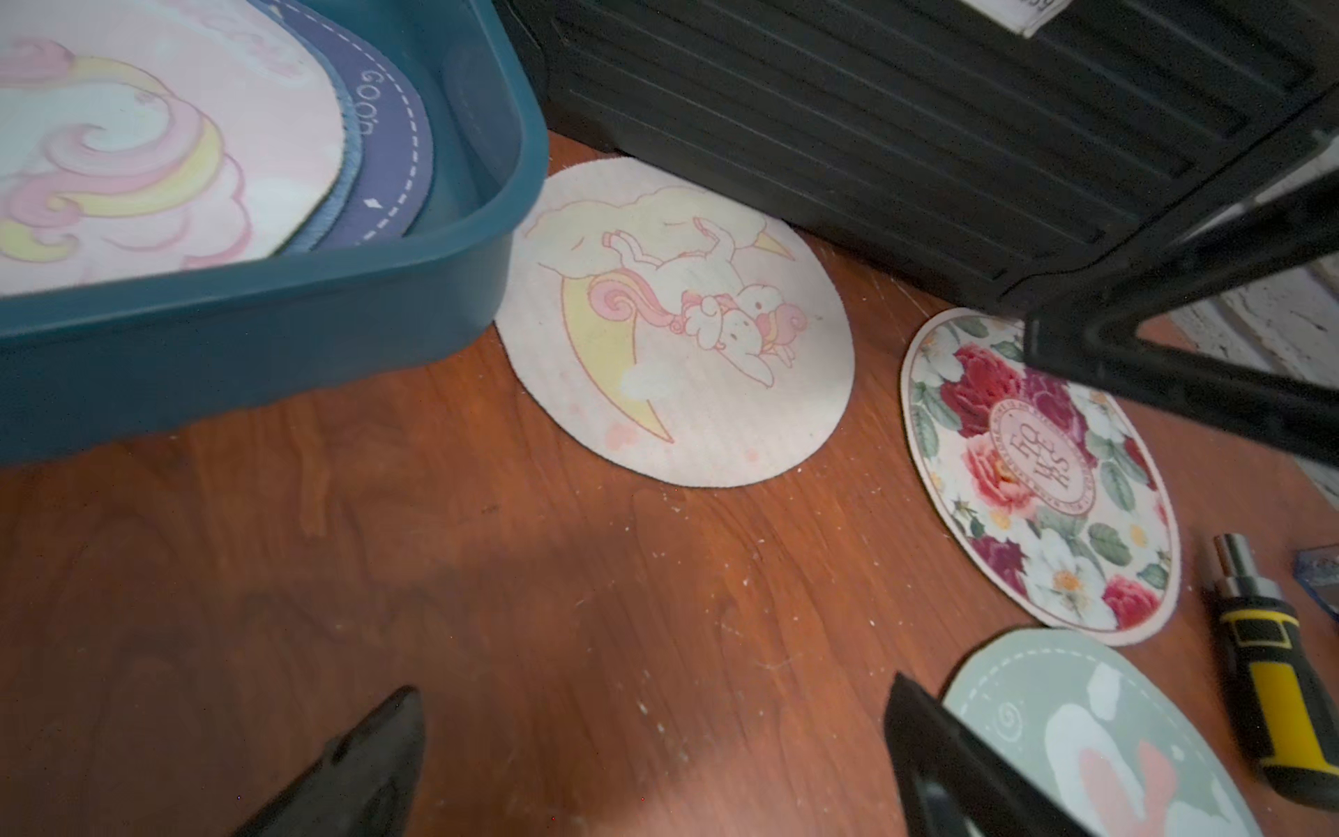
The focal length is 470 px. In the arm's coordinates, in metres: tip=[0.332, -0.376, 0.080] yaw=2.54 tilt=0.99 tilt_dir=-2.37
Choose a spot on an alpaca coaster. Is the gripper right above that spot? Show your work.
Alpaca coaster: at (676, 333)
Where the gripper would land: (603, 697)
Gap right in the picture ≈ 0.026 m
Gap up in the picture ≈ 0.140 m
Picture right, in the arm's axes = (cos(yaw), sin(yaw)) = (cos(2.54), sin(2.54)) = (-0.824, 0.566)
Picture up, in the arm's axes = (-sin(yaw), cos(yaw)) = (-0.566, -0.824)
Move = gap right × picture right + gap up × picture up = 0.026 × (-0.824, 0.566) + 0.140 × (-0.566, -0.824) = (-0.101, -0.101) m
Target = tip + move = (0.332, -0.376) + (-0.101, -0.101) = (0.231, -0.477) m
Distance to move = √((-0.101)² + (-0.101)²) = 0.143 m
Lined up (within 0.02 m)? 0.143 ≥ 0.02, so no
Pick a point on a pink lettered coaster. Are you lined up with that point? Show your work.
Pink lettered coaster: at (1034, 463)
Where the gripper would land: (603, 697)
Gap right in the picture ≈ 0.227 m
Gap up in the picture ≈ 0.102 m
Picture right, in the arm's axes = (cos(yaw), sin(yaw)) = (cos(2.54), sin(2.54)) = (-0.824, 0.566)
Picture up, in the arm's axes = (-sin(yaw), cos(yaw)) = (-0.566, -0.824)
Move = gap right × picture right + gap up × picture up = 0.227 × (-0.824, 0.566) + 0.102 × (-0.566, -0.824) = (-0.245, 0.044) m
Target = tip + move = (0.332, -0.376) + (-0.245, 0.044) = (0.087, -0.332) m
Distance to move = √((-0.245)² + 0.044²) = 0.249 m
Lined up (within 0.02 m)? 0.249 ≥ 0.02, so no
